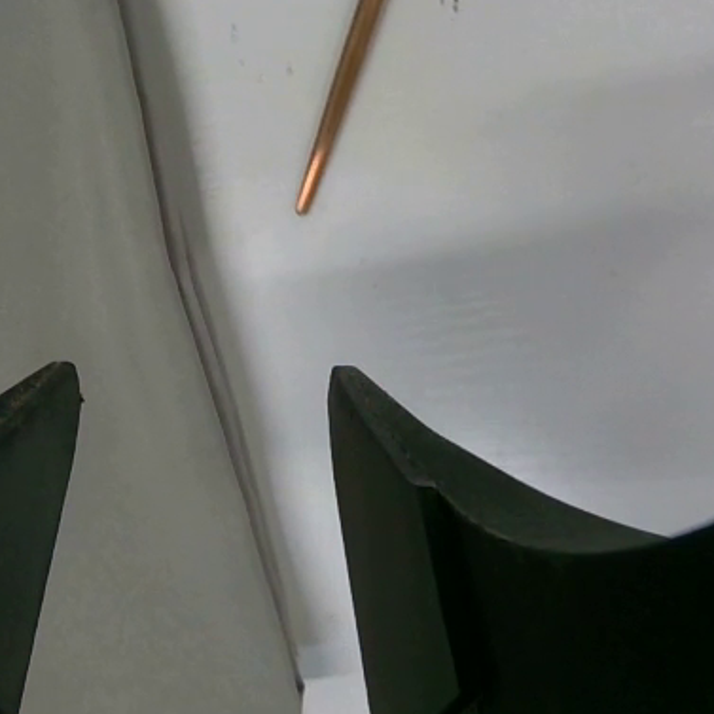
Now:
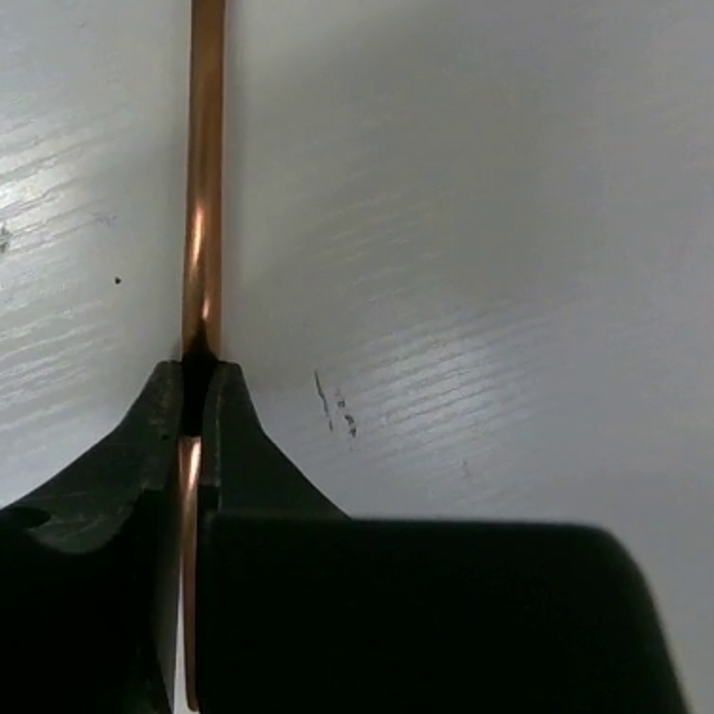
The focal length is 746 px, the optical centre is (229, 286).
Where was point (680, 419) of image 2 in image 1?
[675, 49]
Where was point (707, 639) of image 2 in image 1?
[672, 234]
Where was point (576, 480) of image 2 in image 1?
[596, 77]
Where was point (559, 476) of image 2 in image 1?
[585, 72]
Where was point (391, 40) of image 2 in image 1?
out of view
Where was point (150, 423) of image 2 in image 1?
on the gripper
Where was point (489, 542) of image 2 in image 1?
on the gripper
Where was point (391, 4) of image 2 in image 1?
out of view
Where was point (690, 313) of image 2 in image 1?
out of view
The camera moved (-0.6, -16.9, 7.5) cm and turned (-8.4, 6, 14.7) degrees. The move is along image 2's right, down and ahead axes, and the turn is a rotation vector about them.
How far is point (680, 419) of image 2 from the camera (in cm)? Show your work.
Same point in image 1: (675, 49)
Lens distortion: small
With the camera's turn undone = (675, 49) rotated by (8.4, -6, -14.7) degrees = (514, -161)
Shift in y = -161 - 419 = -580 px
Pixels from centre = -161 - 286 = -447 px
Depth = (focal length × move down - pixels from centre × move ahead) / shift = (746 × (-16.9) - (-447) × 7.5) / (-580) = (-12607.4 - (-3352.5)) / (-580) = -9254.9 / (-580) = 16.0 cm
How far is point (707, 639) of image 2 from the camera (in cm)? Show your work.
Same point in image 1: (672, 234)
Lens distortion: too large to triangulate
Depth ≈ 17.4 cm
